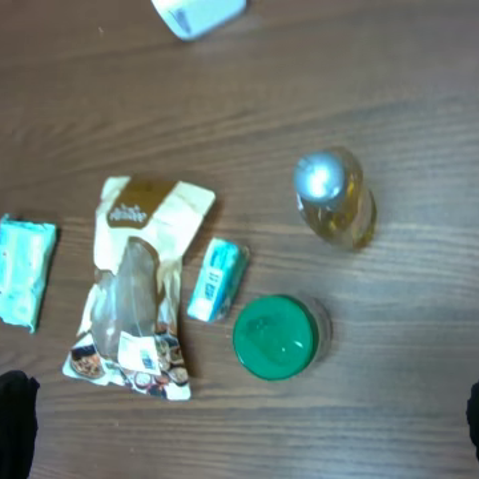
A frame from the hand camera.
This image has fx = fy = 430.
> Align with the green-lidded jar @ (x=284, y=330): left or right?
right
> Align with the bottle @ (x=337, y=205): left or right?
right
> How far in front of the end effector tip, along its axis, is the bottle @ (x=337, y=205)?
186 mm
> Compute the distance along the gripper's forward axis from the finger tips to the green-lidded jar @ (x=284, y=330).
201 mm
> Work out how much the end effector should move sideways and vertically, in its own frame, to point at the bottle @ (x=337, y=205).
right: 45 mm and down: 24 mm
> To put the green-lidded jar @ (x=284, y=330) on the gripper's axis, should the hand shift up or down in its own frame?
down
